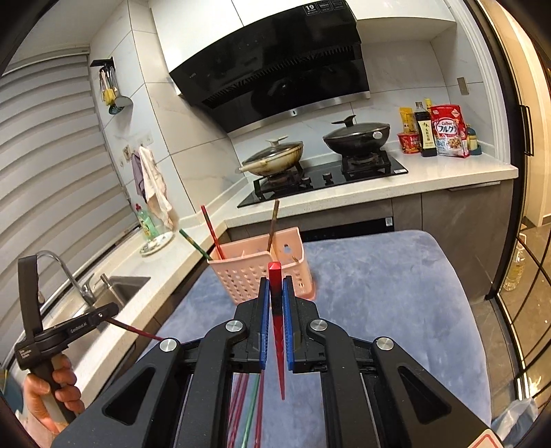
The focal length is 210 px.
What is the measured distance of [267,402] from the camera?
25.1 cm

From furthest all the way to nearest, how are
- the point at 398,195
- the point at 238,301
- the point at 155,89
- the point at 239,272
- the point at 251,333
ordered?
1. the point at 155,89
2. the point at 398,195
3. the point at 238,301
4. the point at 239,272
5. the point at 251,333

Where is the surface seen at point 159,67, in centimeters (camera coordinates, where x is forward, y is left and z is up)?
(71.7, 59.8, 83.8)

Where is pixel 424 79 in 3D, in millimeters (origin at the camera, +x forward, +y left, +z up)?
(763, -846, 875)

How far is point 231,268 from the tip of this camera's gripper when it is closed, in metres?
0.285

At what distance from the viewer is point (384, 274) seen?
41.0cm

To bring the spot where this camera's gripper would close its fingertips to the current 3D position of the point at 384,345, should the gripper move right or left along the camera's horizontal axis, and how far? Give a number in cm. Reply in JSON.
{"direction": "right", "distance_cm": 3.6}

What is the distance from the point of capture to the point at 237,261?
1.257ft

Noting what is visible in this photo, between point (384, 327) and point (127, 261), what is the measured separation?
1.121m

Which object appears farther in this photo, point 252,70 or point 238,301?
point 252,70

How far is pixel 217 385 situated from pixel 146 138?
107.6 centimetres

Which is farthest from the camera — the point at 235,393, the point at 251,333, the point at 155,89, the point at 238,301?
the point at 155,89

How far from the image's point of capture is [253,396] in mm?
265

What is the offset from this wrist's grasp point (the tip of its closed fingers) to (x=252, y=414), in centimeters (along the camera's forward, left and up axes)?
(10.7, 3.9, -24.2)

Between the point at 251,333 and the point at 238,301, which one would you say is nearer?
the point at 251,333

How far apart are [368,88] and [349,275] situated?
98.7 centimetres

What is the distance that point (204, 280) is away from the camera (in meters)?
0.623

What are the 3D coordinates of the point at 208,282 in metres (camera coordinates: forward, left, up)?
(0.606, 0.204, -0.151)

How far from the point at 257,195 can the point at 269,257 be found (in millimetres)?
678

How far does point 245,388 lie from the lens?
0.283 m

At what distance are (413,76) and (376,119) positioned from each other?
0.389 meters

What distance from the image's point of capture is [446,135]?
67.4 cm

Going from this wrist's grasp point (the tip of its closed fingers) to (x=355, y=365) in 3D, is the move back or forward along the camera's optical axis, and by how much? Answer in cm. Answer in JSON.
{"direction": "back", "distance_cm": 7.7}

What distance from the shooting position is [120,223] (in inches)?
37.91

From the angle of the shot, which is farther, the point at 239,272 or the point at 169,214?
the point at 169,214

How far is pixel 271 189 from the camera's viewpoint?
3.303 ft

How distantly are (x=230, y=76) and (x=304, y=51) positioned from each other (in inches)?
14.20
